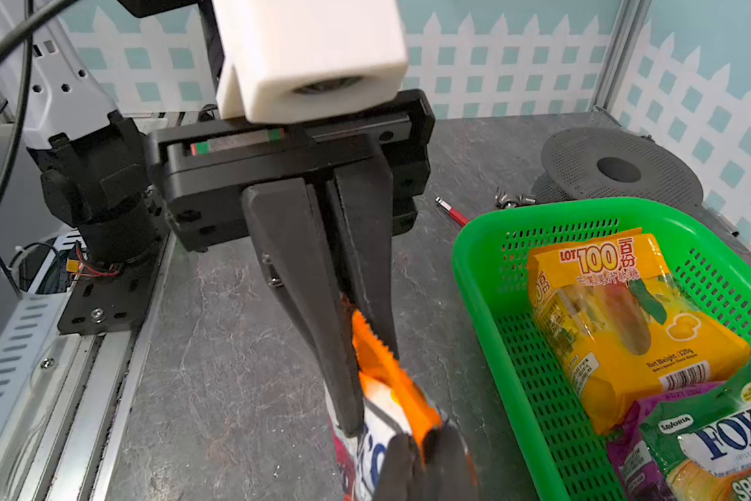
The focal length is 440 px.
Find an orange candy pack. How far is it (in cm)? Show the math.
Pixel: (637, 343)
Endpoints: (590, 240), (673, 390)
Size in pixels = √((673 − 590)² + (390 − 240)²) = 171 px
Actual size ≈ 14.8 cm
Depth = focal length × actual size / size in pixels = 440 × 14.8 / 171 = 38.1 cm
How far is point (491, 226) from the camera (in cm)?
42.4
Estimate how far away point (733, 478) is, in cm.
27.8
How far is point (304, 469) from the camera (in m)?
0.340
